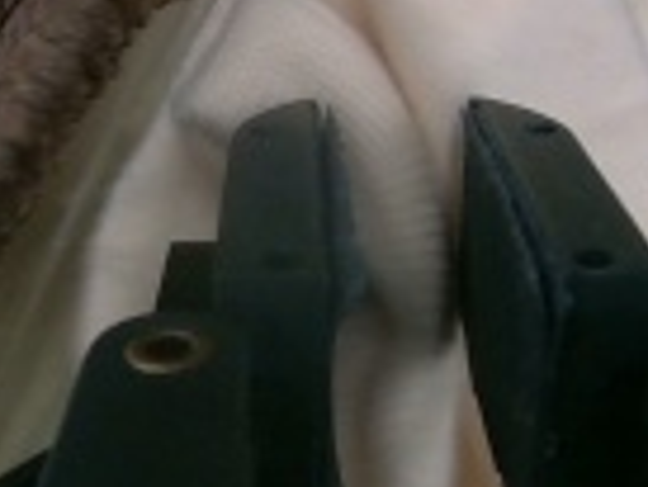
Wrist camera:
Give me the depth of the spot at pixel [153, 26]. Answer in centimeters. 20.0 centimeters.
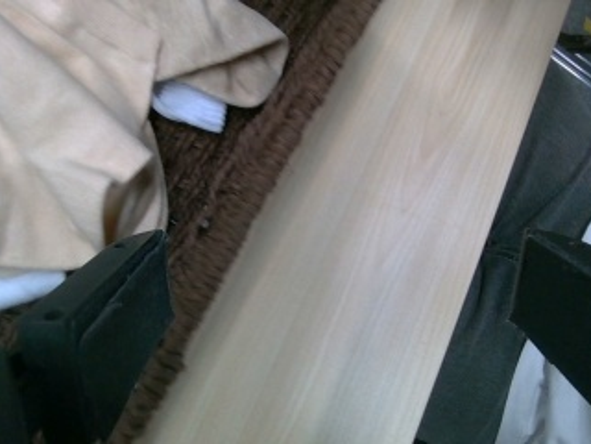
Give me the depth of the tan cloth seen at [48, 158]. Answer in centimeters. 16.8 centimeters.
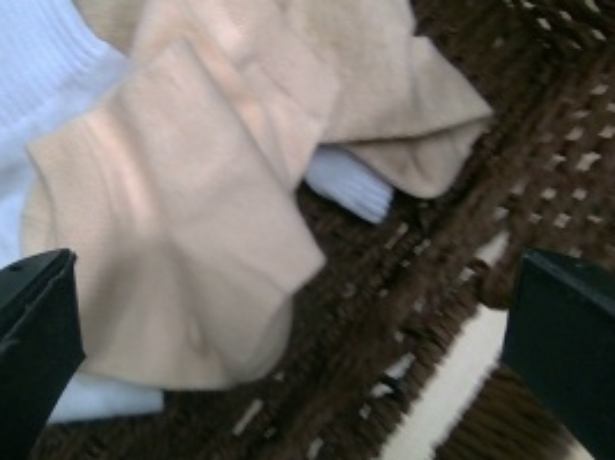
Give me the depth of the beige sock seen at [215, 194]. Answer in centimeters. 14.6 centimeters.
